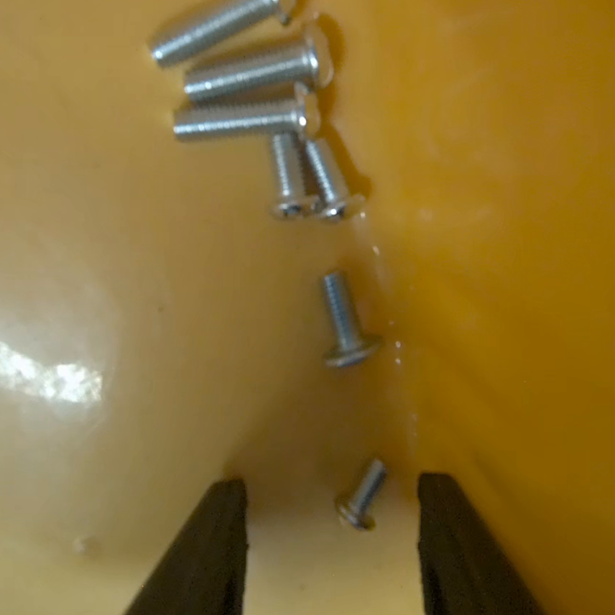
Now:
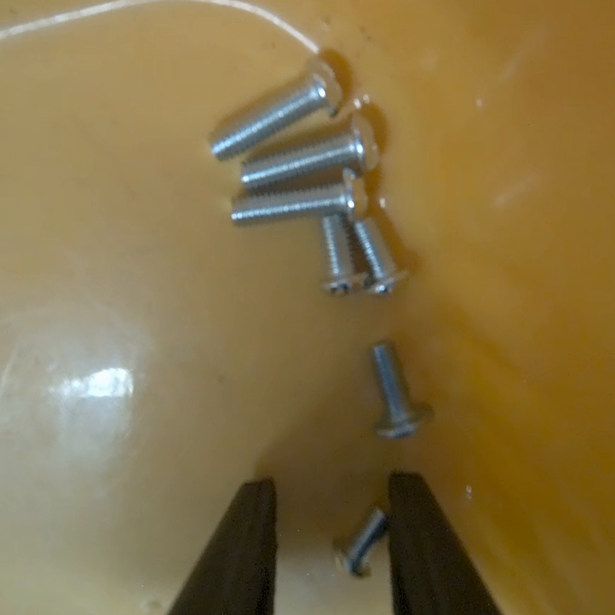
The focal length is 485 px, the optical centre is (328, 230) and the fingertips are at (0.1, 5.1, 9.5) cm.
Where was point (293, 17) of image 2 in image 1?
out of view
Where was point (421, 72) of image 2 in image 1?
out of view
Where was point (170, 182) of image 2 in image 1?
[108, 92]
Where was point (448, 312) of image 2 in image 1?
[400, 239]
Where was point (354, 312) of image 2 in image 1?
[304, 236]
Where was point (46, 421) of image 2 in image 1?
out of view
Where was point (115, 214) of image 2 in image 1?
[45, 126]
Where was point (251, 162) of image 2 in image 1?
[196, 71]
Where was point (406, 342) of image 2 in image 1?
[357, 269]
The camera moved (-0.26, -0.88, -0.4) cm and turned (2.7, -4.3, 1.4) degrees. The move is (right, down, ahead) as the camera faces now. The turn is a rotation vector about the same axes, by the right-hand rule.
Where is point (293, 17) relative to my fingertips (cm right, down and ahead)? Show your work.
Match in image 1: out of view, so can't triangulate
Depth ≈ 8.4 cm
Right of the camera ≈ -0.6 cm
Down from the camera ≈ -3.4 cm
Offset = (right, down, depth) - fingertips = (-0.6, -3.4, 8.4) - (0.1, 5.1, 9.5) = (-0.7, -8.5, -1.1) cm
Between the fingers? no
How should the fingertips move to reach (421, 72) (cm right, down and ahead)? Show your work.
Match in image 1: out of view, so can't triangulate
Depth ≈ 8.8 cm
Right of the camera ≈ 1.7 cm
Down from the camera ≈ -2.7 cm
Offset = (right, down, depth) - fingertips = (1.7, -2.7, 8.8) - (0.1, 5.1, 9.5) = (1.6, -7.8, -0.7) cm
Between the fingers? no
